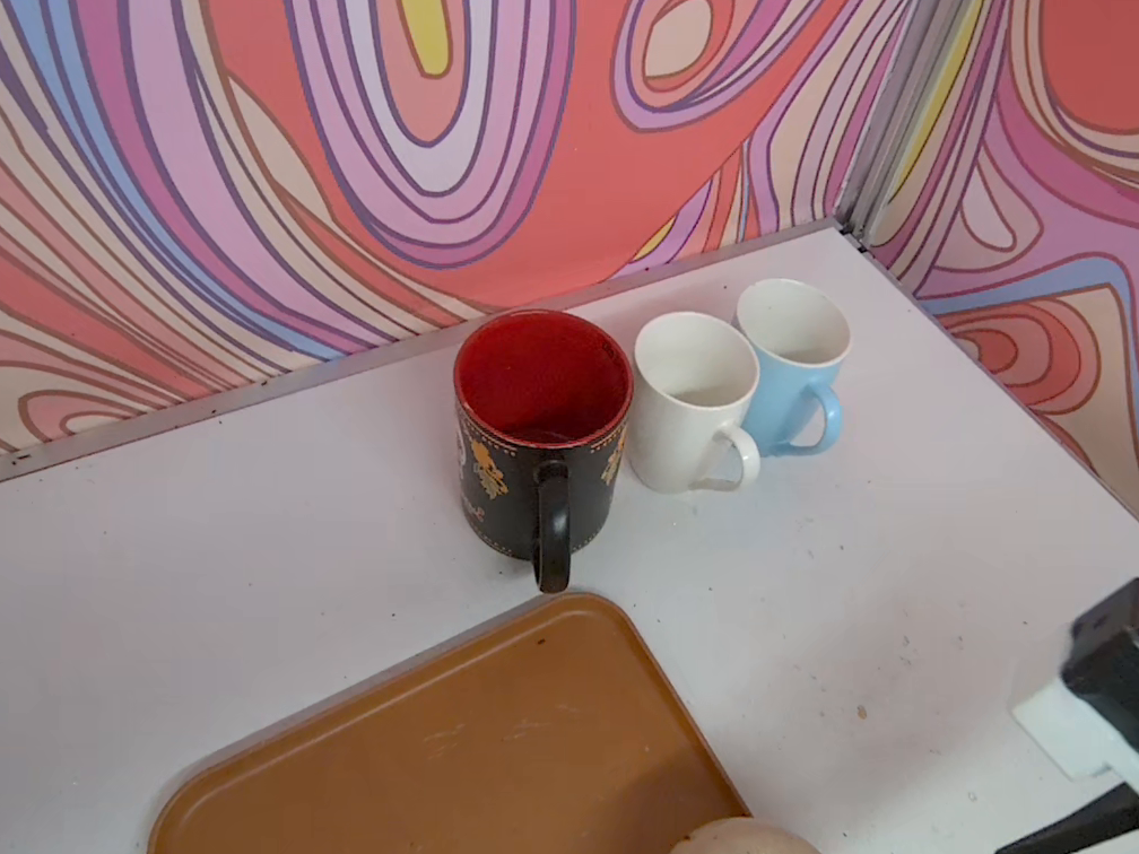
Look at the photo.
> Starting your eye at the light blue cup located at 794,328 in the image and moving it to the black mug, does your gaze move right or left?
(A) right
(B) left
B
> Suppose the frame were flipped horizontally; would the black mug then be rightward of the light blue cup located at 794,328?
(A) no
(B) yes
B
